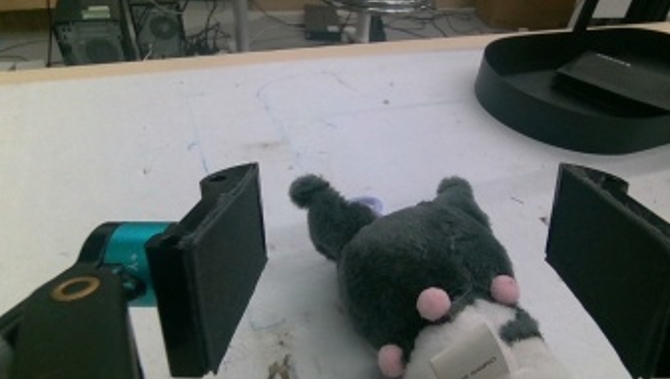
Q: Can you tell how far the surface at <96, 142> is from the camera?
A: about 27.8 centimeters
Q: What is the depth value of the surface at <266, 292>?
A: about 19.6 centimeters
Q: Please verify whether the lens is less than 10 centimeters from the surface at <397, 296>.
A: no
Q: Along the viewing direction, how far away is the surface at <212, 294>?
A: about 7.8 centimeters
Q: What's the range from the camera to the surface at <451, 146>?
A: about 29.6 centimeters
Q: What distance is the surface at <26, 140> from the camera at?
A: about 27.7 centimeters
Q: What's the camera depth reading for the surface at <515, 144>?
A: about 30.1 centimeters
Q: Taking depth into account, what's the distance between the surface at <26, 140> and the surface at <212, 294>?
A: about 26.4 centimeters
